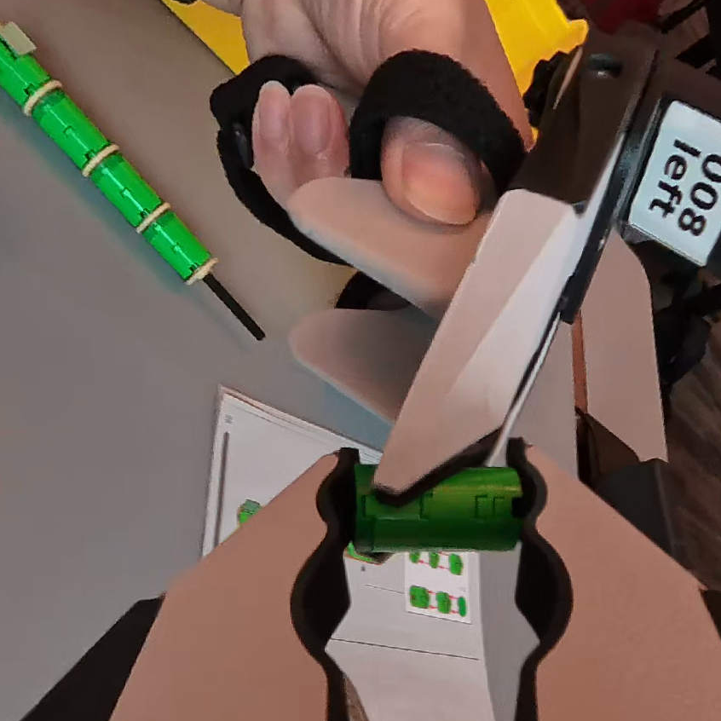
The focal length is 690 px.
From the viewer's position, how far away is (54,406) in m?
0.26

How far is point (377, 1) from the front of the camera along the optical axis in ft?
0.62

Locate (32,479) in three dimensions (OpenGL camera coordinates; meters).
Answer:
(-0.107, -0.044, -0.239)

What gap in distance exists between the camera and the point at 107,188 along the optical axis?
302 mm

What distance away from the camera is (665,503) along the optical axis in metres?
0.46

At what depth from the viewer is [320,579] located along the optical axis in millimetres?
97

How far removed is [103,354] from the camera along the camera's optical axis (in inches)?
10.98

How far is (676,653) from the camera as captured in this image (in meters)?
0.07

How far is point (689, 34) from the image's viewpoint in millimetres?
4192

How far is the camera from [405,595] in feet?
1.08
